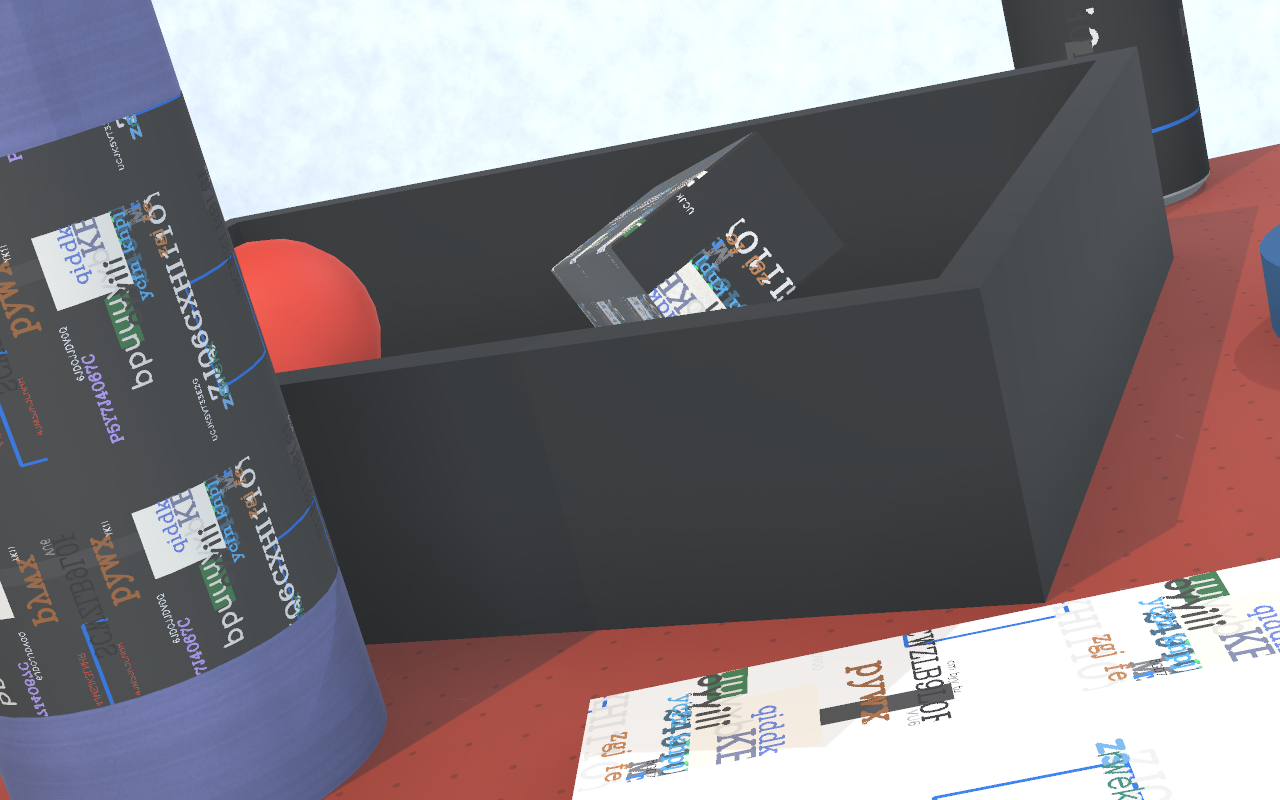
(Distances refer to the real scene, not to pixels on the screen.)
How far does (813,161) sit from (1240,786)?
38.5cm

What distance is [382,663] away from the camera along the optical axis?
469 millimetres

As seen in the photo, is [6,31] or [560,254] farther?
[560,254]

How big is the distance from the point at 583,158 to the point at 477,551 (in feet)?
0.857

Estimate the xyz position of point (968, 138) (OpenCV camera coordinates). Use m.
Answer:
(0.114, -0.091, 0.627)

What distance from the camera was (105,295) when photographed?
14.36 inches

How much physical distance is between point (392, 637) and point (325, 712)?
0.073 m

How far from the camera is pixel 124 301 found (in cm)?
36.7

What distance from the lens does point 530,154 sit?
3.377 m

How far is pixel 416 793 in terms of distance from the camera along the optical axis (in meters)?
0.396

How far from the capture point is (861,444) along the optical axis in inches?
16.05

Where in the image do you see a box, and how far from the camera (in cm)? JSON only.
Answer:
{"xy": [703, 242], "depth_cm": 46.9}

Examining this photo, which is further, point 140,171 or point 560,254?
point 560,254

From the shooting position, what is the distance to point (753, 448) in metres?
0.418

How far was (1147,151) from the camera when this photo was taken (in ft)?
1.976

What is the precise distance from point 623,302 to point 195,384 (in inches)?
6.77

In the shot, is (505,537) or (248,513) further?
(505,537)

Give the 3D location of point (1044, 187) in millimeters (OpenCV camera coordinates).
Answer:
(101, -53, 453)
